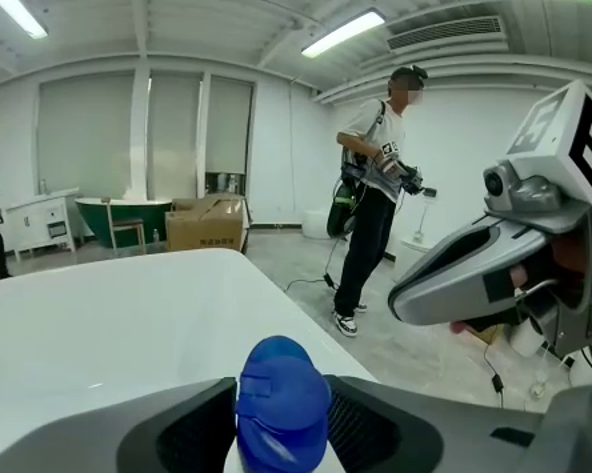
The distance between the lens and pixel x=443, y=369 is 96 centimeters.
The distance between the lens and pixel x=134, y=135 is 243 centimeters.
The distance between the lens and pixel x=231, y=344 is 59 centimeters.
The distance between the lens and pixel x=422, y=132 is 254 centimeters.
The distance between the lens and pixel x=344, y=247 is 329 centimeters.
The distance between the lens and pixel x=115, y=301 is 52 centimeters.
